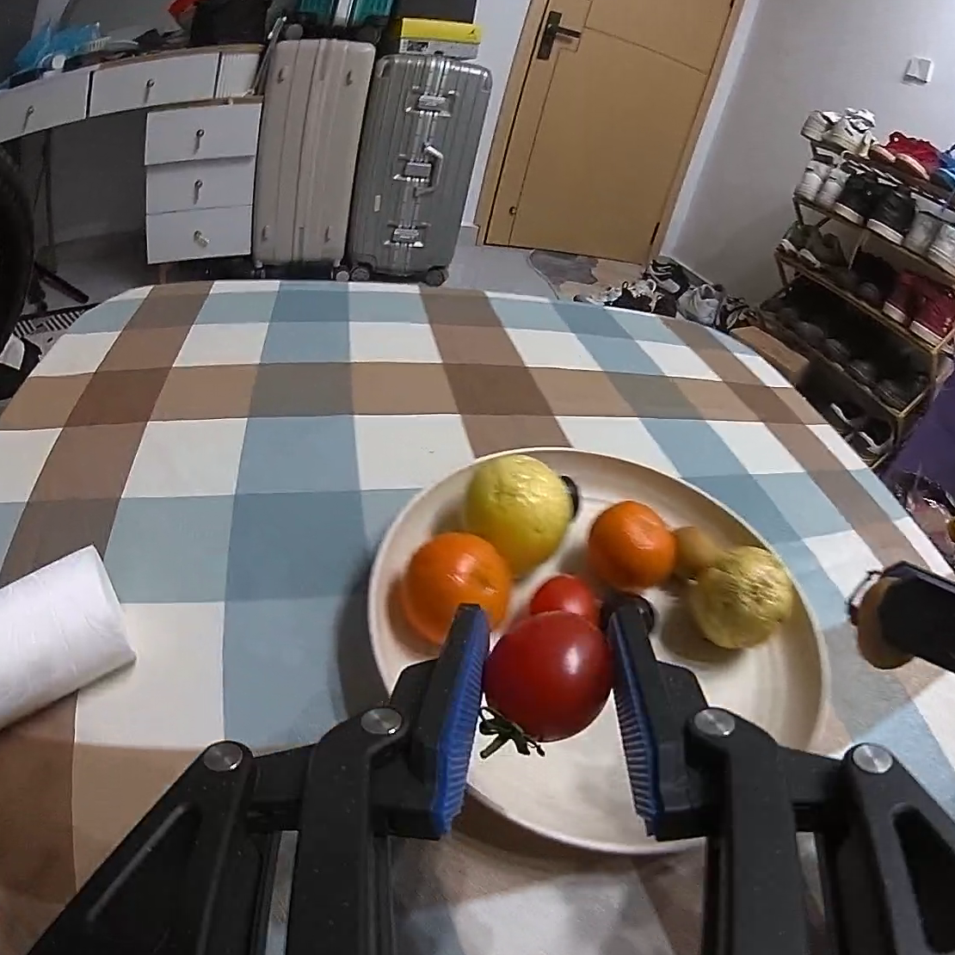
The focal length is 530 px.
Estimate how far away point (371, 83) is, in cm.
129.8
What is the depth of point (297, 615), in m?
0.23
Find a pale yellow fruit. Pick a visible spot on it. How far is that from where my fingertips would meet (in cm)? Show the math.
Where the fingertips would meet: pixel (546, 623), depth ≈ 13.1 cm
Pale yellow fruit: pixel (516, 508), depth ≈ 25.3 cm
Forward = object depth - fingertip depth = 25.3 - 13.1 = 12.2 cm
Right of the fingertips ≈ -1.5 cm
Down from the fingertips ≈ -2.4 cm
Total distance = √(forward² + right² + down²) = √(12.2² + (-1.5)² + (-2.4)²) = 12.5 cm
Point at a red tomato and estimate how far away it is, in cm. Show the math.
Location: (563, 594)
Edges: (535, 592), (598, 602)
Apparent size = √((598 - 535)² + (602 - 592)²) = 64 px
Actual size ≈ 3.1 cm
Distance from the camera = focal length × actual size / apparent size = 530 × 3.1 / 64 = 25.7 cm
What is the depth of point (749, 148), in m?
2.23
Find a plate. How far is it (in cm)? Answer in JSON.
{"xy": [569, 796], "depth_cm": 18.5}
